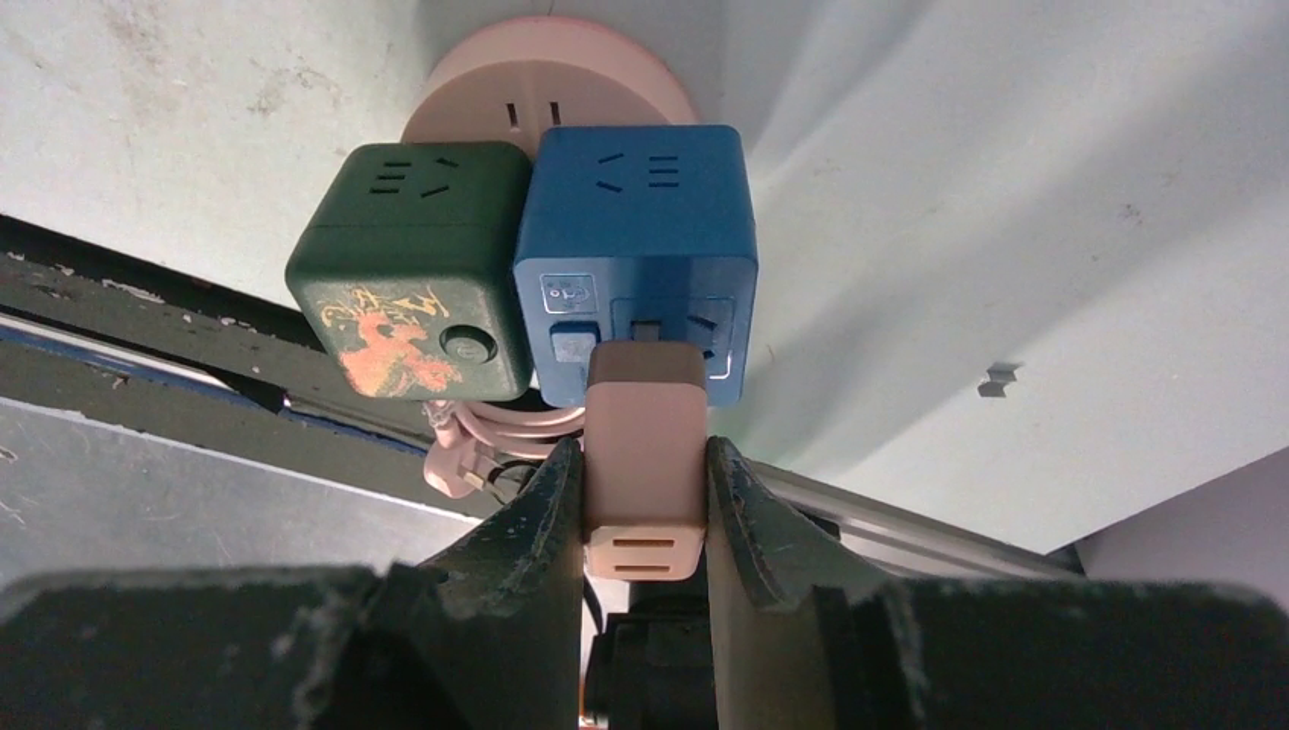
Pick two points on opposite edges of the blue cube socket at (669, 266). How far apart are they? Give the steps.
True size ≈ 5.7 cm
Endpoints: (516, 266), (756, 266)
Size in the image = 756 - 516 = 240 px
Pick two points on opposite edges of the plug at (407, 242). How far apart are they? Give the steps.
True size ≈ 7.4 cm
Endpoints: (407, 145), (409, 399)
Size in the image = √((409 - 407)² + (399 - 145)²) = 254 px
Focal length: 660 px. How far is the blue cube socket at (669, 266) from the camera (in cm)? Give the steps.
Distance = focal length · true size / size in the image = 660 · 5.7 / 240 = 15.7 cm
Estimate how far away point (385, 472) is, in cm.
38.8
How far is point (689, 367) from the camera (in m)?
0.143
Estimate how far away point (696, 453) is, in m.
0.134
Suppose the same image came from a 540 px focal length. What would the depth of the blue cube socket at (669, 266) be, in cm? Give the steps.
Distance = focal length · true size / size in the image = 540 · 5.7 / 240 = 12.8 cm
